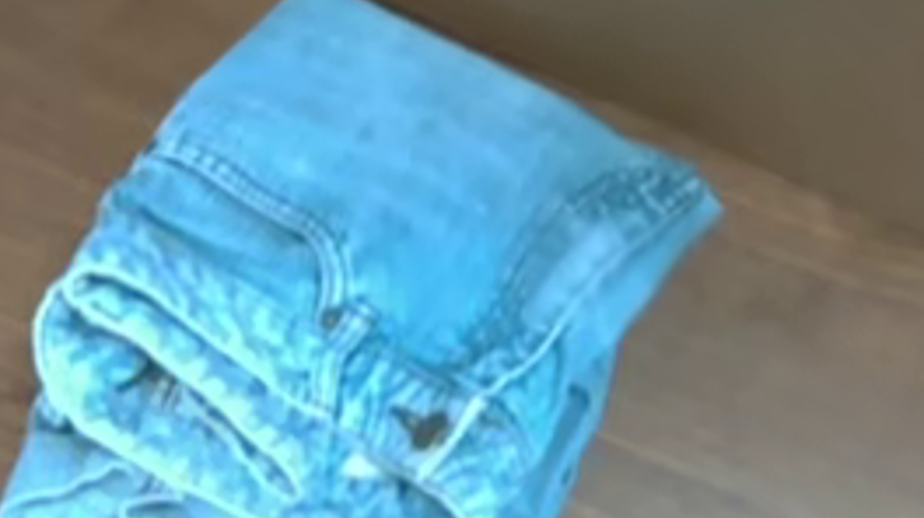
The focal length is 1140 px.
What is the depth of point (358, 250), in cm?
47.1
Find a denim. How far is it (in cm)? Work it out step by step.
Location: (390, 243)
Endpoints: (96, 223), (564, 497)
Size in pixels = √((564 − 96)² + (497 − 223)²) = 542 px
Physical size ≈ 21.3 cm
Depth = focal length × physical size ÷ size in pixels = 1140 × 21.3 ÷ 542 = 44.8 cm
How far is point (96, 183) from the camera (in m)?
0.53
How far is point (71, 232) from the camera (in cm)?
52.1
